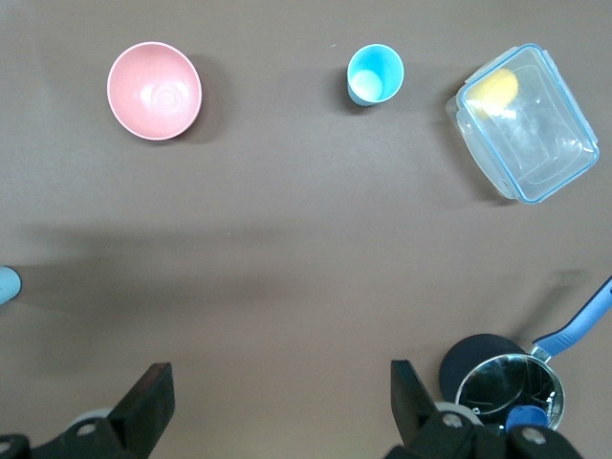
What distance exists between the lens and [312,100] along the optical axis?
0.577 m

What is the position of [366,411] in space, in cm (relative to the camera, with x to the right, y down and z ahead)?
(10.4, 32.3, 65.8)

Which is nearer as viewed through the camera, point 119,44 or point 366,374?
point 119,44

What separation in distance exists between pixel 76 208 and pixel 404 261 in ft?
1.791

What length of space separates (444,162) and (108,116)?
1.760 feet

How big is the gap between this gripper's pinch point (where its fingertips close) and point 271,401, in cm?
54.7

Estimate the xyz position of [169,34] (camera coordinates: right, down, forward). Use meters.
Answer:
(-0.211, -0.299, 0.559)

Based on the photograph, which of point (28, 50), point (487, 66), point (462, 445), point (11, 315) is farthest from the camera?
point (11, 315)

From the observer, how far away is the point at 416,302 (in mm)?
628

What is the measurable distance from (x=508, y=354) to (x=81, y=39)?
0.809 meters

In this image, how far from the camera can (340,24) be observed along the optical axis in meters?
0.560

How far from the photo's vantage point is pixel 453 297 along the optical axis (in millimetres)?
628

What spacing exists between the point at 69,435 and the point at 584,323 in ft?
2.158

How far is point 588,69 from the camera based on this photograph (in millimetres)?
574

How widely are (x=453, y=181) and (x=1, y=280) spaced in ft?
2.399

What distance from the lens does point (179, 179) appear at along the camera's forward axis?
59.2 centimetres

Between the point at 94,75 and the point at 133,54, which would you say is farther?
the point at 94,75

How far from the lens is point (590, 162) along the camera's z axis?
0.534 m

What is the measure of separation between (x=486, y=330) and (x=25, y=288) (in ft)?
2.585

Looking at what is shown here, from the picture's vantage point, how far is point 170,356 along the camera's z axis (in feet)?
2.088

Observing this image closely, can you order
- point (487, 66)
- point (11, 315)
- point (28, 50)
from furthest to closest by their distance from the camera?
point (11, 315) > point (28, 50) > point (487, 66)

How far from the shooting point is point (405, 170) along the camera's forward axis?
595mm

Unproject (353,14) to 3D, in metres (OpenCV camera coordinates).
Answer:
(0.069, -0.329, 0.558)

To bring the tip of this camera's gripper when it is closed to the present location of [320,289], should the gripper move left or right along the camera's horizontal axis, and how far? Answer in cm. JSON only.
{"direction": "right", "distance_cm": 3.2}

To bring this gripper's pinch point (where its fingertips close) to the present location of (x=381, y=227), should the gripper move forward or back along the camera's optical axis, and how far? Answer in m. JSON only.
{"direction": "forward", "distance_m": 0.444}

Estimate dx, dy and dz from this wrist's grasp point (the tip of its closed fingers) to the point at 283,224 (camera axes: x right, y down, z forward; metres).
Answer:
(-0.029, -0.071, 0.441)

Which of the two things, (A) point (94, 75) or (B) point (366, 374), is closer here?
(A) point (94, 75)
